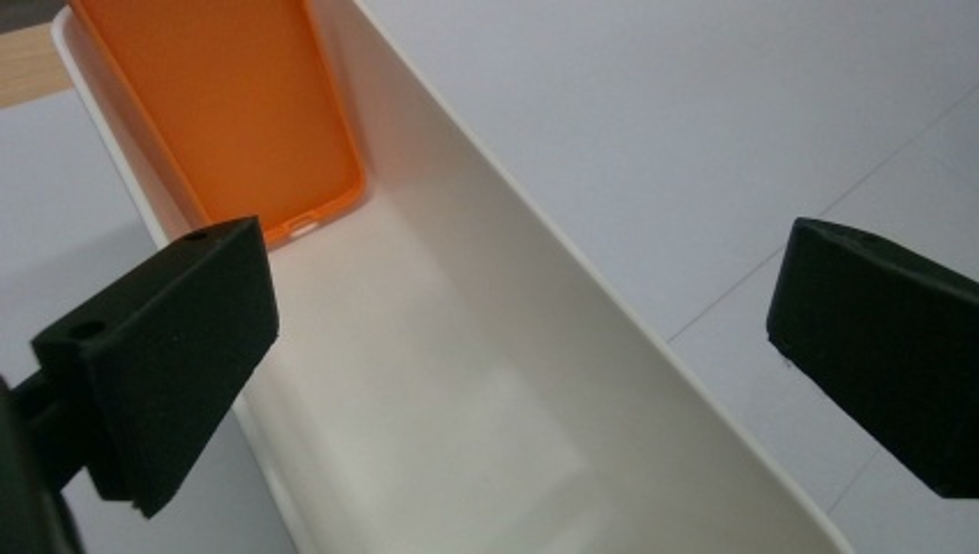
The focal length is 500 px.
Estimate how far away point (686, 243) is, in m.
0.267
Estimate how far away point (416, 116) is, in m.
0.185
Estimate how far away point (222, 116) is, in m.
0.201
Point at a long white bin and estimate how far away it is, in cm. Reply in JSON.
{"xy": [474, 416], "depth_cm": 20.6}
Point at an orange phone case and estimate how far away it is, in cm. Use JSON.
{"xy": [215, 61], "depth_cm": 19.1}
